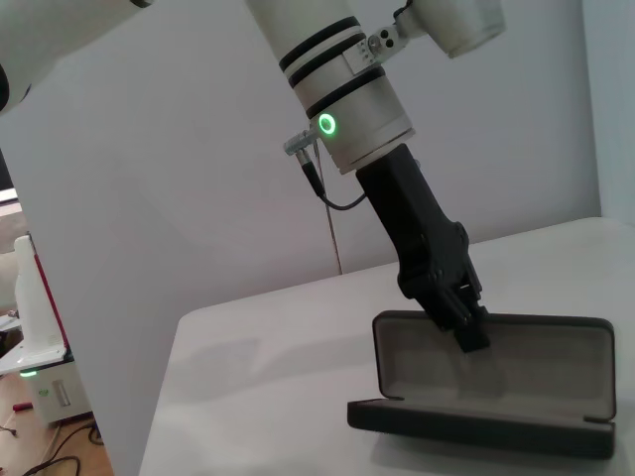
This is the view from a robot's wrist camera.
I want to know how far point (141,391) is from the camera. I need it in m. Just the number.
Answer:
0.835
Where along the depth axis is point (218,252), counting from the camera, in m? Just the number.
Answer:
0.792
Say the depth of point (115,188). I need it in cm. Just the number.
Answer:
75.4
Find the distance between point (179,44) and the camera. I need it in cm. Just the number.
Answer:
71.3
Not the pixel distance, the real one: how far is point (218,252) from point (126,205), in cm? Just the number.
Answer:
12.9
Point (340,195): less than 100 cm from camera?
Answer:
Yes.
